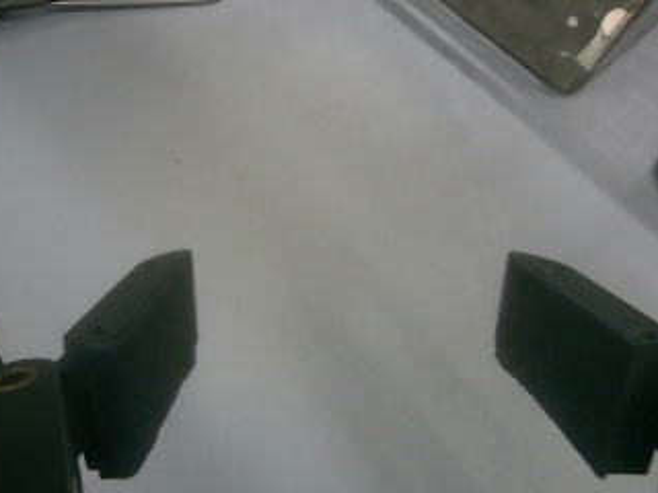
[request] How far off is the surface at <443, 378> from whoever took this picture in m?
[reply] 0.176
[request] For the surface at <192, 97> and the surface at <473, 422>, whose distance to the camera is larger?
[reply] surface at <192, 97>
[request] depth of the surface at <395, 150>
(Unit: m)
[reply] 0.208
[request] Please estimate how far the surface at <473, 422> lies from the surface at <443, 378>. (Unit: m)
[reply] 0.019
